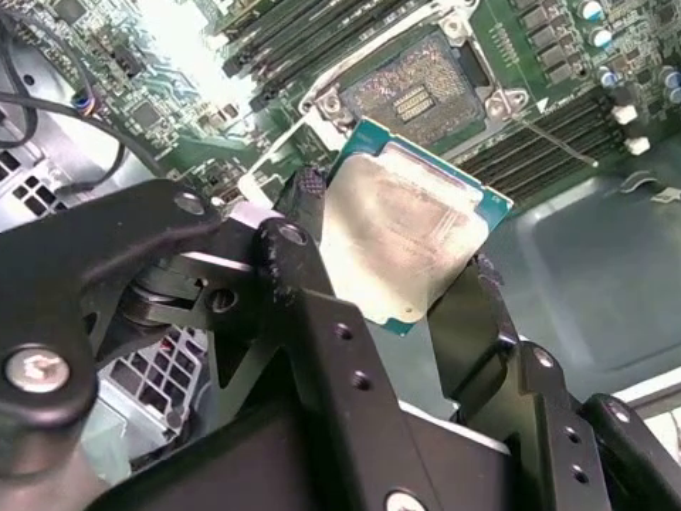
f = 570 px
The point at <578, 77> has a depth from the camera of 0.283 metres.
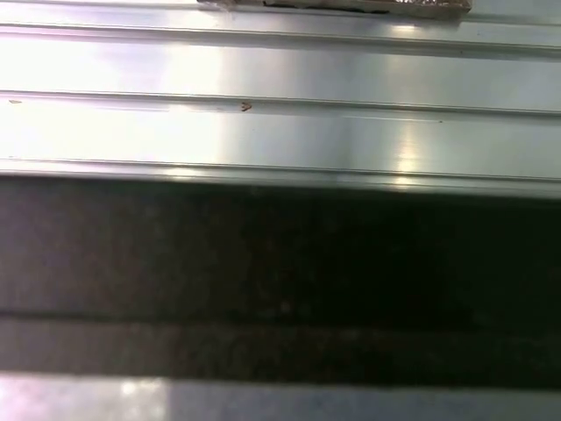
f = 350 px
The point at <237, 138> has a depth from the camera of 0.201 metres.
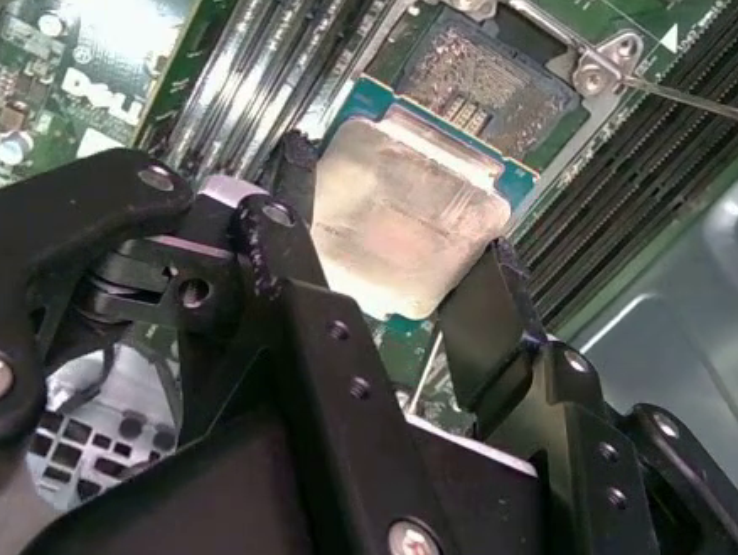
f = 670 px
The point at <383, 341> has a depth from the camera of 0.264 metres.
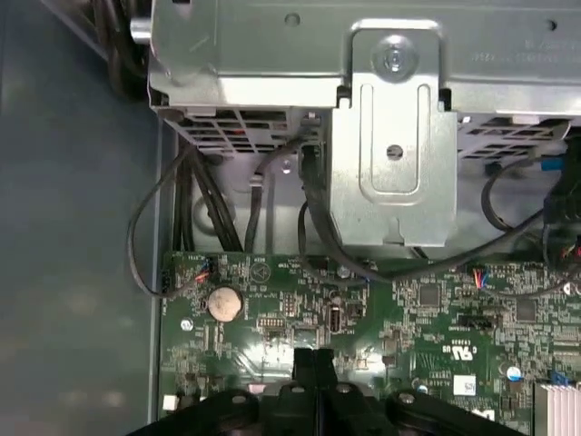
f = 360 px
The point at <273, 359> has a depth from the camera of 0.217 metres.
